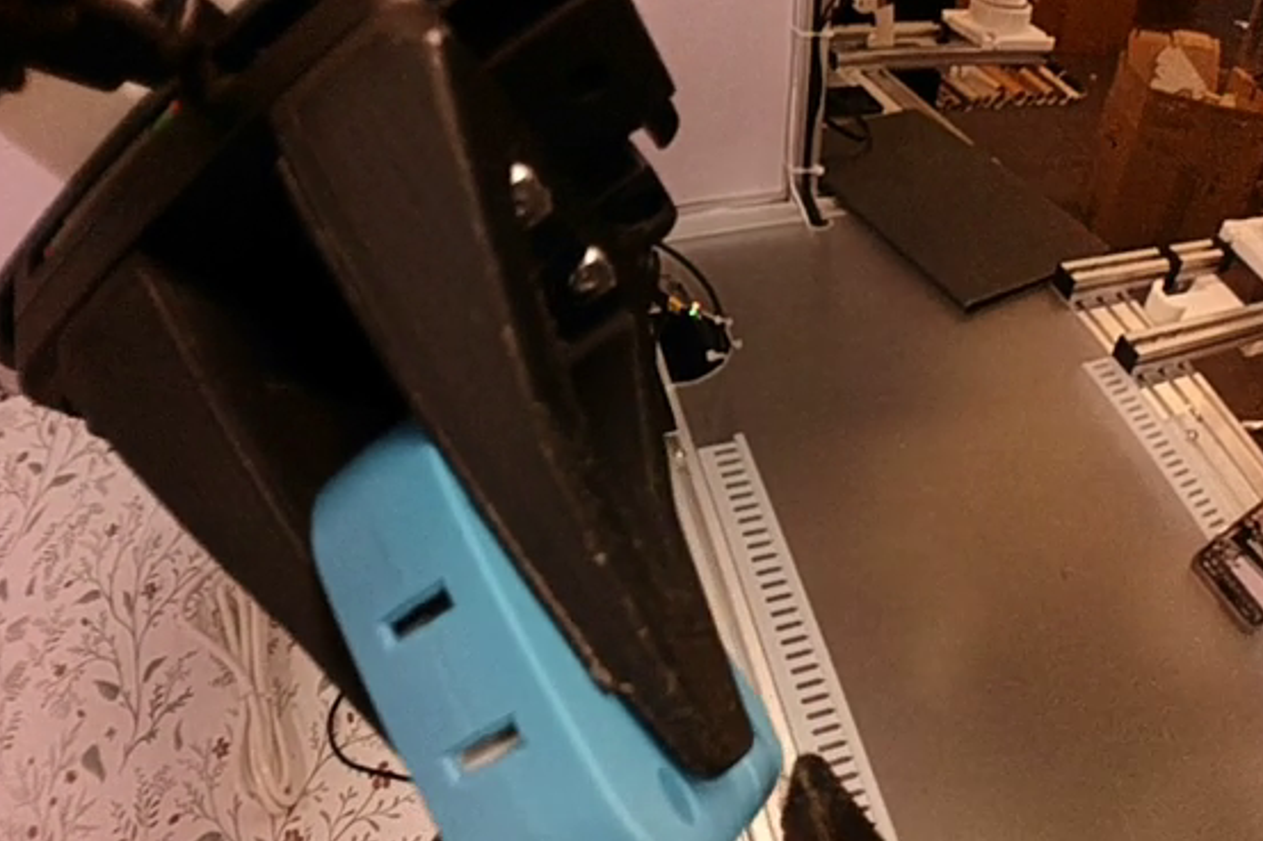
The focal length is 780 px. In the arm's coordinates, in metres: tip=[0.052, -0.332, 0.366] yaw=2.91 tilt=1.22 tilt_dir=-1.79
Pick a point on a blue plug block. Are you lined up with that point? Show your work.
Blue plug block: at (567, 819)
Going straight down, the gripper lands at: (657, 793)
Error right in the image ~ -0.005 m
Error up in the image ~ -0.014 m
Image right, in the arm's axes = (cos(yaw), sin(yaw)) = (cos(2.91), sin(2.91)) = (-0.973, 0.230)
Image up, in the arm's axes = (-sin(yaw), cos(yaw)) = (-0.230, -0.973)
Move = error right * image right + error up * image up = -0.005 * (-0.973, 0.230) + (-0.014) * (-0.230, -0.973) = (0.008, 0.012) m
Target = tip + move = (0.052, -0.332) + (0.008, 0.012) = (0.060, -0.320) m
Distance to move = sqrt(0.008**2 + 0.012**2) = 0.014 m
Lined up (within 0.02 m)? 0.014 < 0.02, so yes
